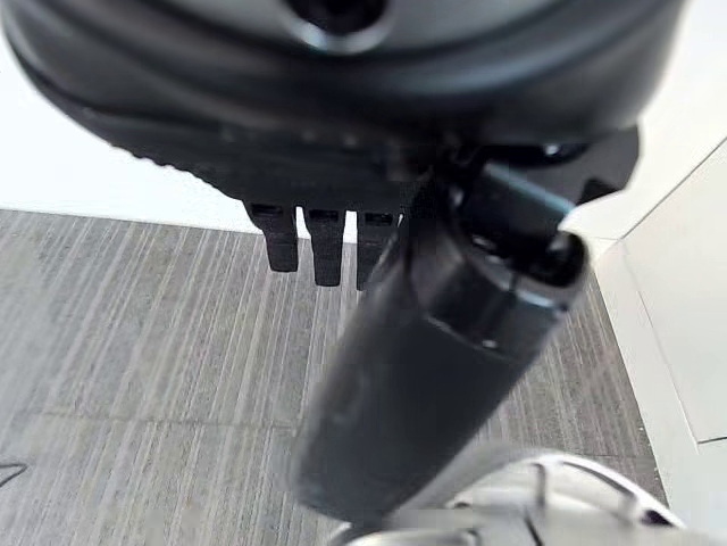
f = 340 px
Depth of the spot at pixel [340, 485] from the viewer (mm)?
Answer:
roughly 90 mm
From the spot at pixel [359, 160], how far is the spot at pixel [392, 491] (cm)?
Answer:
roughly 7.5 cm
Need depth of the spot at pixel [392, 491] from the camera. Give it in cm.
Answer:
roughly 8.3 cm
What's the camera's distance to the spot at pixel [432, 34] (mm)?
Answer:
roughly 40 mm
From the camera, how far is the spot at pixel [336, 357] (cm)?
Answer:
roughly 7.5 cm
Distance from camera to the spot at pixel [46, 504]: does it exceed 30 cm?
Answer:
yes
